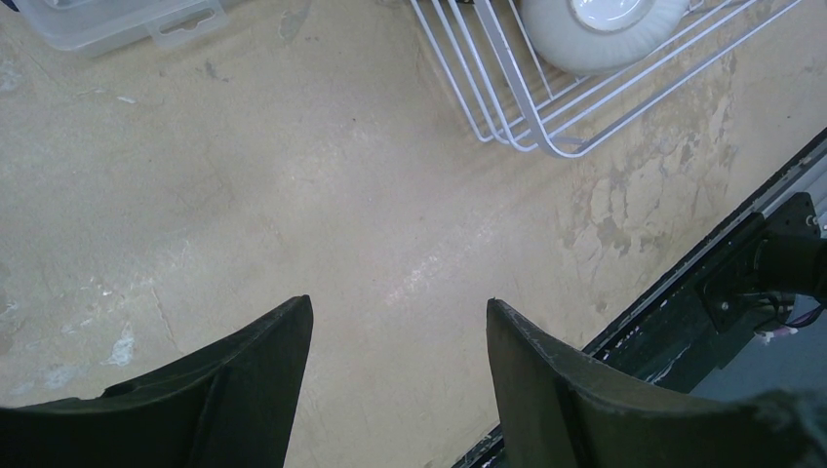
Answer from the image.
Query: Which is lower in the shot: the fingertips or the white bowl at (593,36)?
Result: the fingertips
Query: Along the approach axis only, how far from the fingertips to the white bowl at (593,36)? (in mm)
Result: approx. 204 mm
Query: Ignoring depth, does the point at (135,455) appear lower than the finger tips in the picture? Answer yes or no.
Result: yes
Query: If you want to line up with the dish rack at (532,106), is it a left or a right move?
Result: right
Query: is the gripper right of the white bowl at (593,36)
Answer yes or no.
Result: no
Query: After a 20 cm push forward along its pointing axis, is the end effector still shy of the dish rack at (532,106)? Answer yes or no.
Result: no
